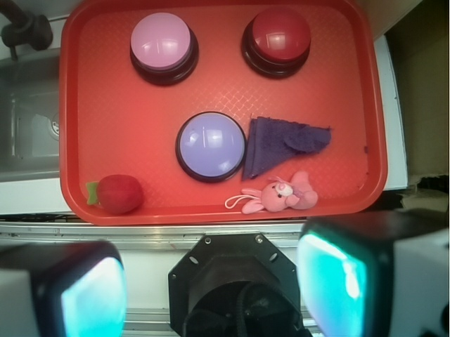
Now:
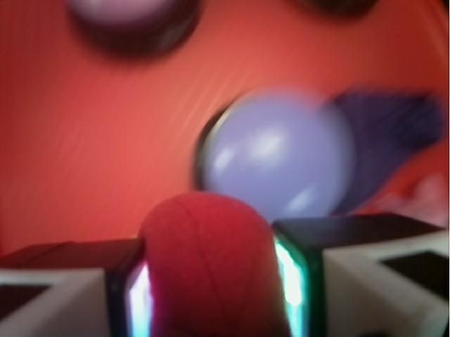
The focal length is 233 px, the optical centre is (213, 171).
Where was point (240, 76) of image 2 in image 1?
[208, 102]
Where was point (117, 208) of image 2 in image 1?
[137, 154]
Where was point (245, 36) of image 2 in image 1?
[216, 81]
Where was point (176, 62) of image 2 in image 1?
[178, 89]
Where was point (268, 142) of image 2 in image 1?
[205, 135]
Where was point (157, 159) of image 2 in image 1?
[160, 134]
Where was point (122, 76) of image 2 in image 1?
[151, 92]
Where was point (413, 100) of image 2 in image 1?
[297, 128]
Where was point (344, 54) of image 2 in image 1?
[269, 97]
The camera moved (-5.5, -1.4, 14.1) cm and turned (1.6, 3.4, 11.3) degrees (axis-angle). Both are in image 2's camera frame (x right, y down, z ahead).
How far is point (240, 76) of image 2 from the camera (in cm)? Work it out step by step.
Same point in image 1: (208, 102)
Lens distortion: small
Without the rotation = (208, 102) rotated by (-1.6, -3.4, -11.3) degrees = (182, 112)
Parallax in x = 182 - 240 = -58 px
Pixels from centre = 182 - 213 = -31 px
Depth = (focal length × move right - pixels from centre × move ahead) / parallax = (233 × (-5.5) - (-31) × 14.1) / (-58) = (-1281.5 - (-437.1)) / (-58) = -844.4 / (-58) = 14.6 cm
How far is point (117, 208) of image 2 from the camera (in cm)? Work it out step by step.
Same point in image 1: (137, 154)
Lens distortion: small
Without the rotation = (137, 154) rotated by (-1.6, -3.4, -11.3) degrees = (120, 177)
Parallax in y = 177 - 208 = -31 px
Pixels from centre = 177 - 171 = 6 px
Depth = (focal length × move down - pixels from centre × move ahead) / parallax = (233 × (-1.4) - 6 × 14.1) / (-31) = (-326.2 - 84.6) / (-31) = -410.8 / (-31) = 13.3 cm
